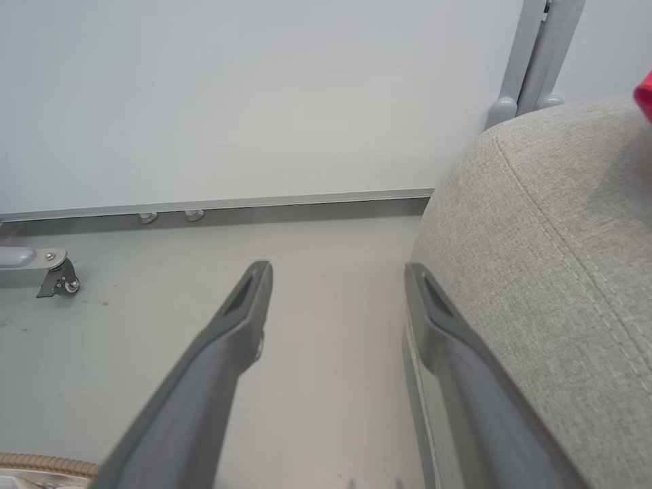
Quick check: how far is the point at [531, 74] from the point at [593, 195] (m)? Digits only.
0.391
Can you measure the point at [537, 333] to the point at [261, 183] (m)? Digits only.
0.505
When you look at this picture and think about how far things are from the camera, which would you say is nearer, the point at [593, 195] or the point at [261, 183]?
point at [593, 195]
